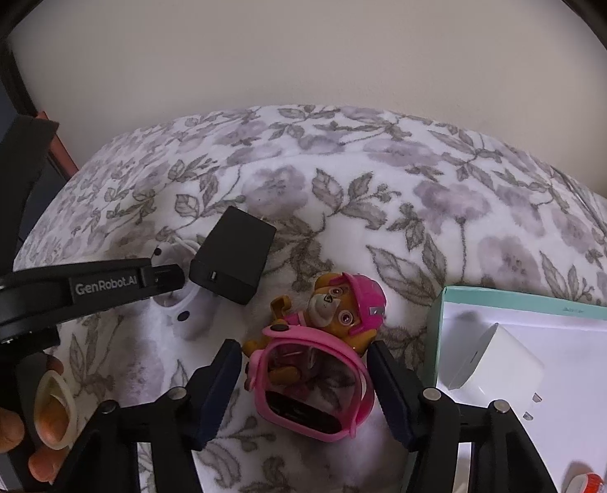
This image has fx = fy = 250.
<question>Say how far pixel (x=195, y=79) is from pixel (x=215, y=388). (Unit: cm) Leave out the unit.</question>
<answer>51.8</answer>
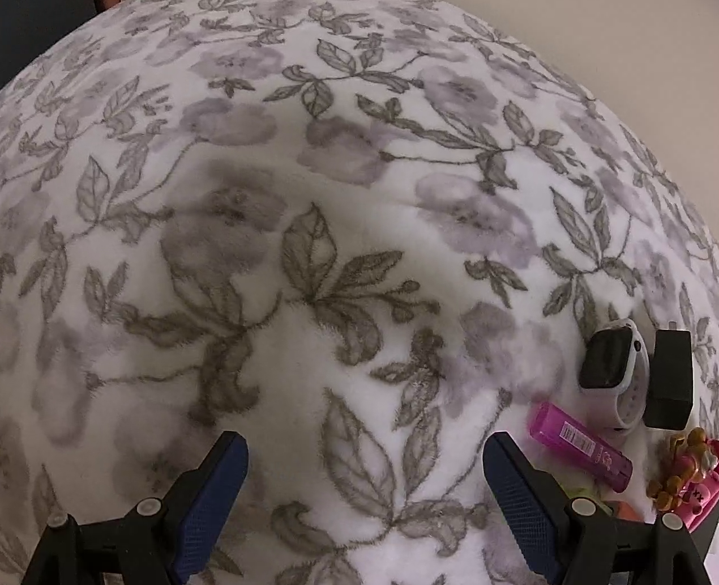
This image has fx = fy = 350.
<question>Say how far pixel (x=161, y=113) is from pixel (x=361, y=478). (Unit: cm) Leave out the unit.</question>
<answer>24.8</answer>
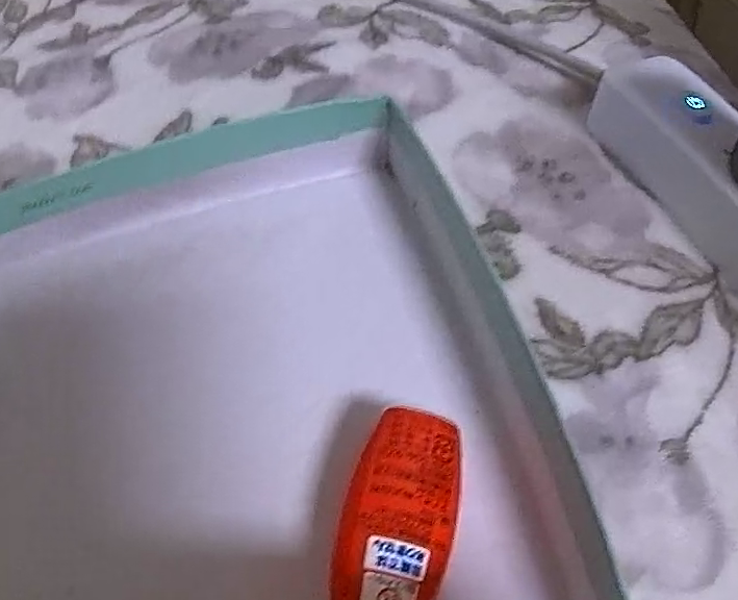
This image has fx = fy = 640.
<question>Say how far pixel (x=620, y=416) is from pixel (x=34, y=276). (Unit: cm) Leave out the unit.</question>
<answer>19.4</answer>
